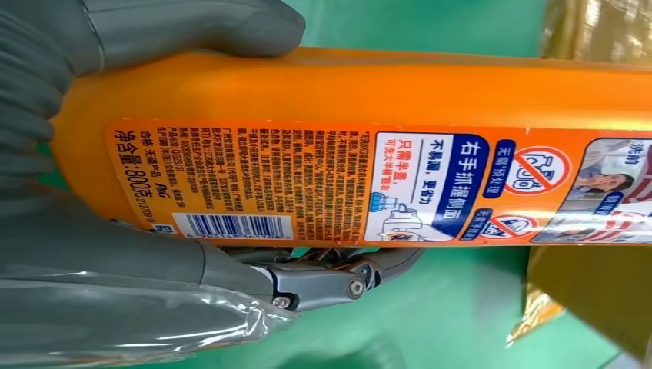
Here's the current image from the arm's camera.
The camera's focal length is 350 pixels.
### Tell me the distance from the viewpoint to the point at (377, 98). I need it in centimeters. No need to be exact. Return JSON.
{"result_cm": 9}

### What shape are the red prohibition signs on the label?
Round, with a diagonal bar.

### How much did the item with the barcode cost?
The photo can't show that.

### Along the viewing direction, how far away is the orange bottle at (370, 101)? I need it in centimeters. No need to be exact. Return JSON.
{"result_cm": 9}

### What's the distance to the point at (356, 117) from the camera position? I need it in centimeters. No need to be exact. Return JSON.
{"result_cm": 9}

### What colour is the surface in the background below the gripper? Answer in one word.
Green

